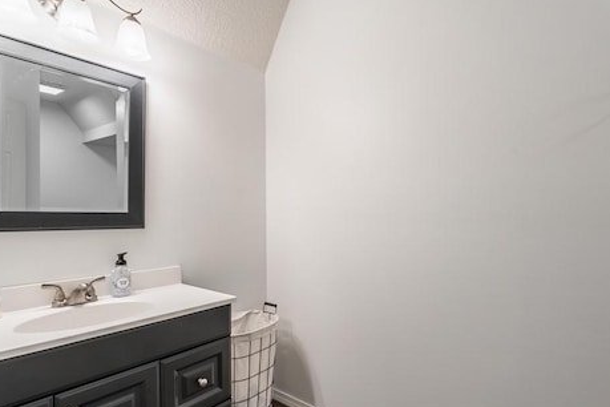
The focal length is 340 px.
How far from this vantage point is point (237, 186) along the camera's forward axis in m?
2.11

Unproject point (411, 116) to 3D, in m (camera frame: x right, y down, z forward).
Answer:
(0.51, -0.41, 1.60)

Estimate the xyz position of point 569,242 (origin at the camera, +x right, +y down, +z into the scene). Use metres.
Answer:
(0.97, 0.14, 1.17)

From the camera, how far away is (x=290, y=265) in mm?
2123

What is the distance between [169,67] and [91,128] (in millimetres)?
522

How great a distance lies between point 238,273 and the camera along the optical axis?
6.87ft

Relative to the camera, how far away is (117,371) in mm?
1162

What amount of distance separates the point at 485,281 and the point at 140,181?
164 centimetres

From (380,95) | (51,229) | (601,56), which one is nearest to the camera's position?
(601,56)

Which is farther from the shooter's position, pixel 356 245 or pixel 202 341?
pixel 356 245

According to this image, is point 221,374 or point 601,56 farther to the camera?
point 221,374

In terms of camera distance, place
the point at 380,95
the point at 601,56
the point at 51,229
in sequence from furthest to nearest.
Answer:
the point at 380,95 > the point at 51,229 > the point at 601,56

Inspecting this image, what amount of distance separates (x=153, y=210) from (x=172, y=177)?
202mm

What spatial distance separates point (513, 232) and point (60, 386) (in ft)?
5.44

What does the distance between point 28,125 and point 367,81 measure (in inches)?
58.7

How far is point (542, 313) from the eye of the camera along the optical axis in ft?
4.02

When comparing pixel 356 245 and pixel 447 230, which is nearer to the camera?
pixel 447 230

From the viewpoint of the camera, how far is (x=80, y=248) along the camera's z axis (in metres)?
1.52

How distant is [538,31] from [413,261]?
3.42ft

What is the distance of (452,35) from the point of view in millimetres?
1475

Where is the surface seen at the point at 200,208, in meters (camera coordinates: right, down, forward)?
(-0.59, 0.03, 1.94)

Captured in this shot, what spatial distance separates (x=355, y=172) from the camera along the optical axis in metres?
1.80

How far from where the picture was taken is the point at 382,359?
5.50 feet
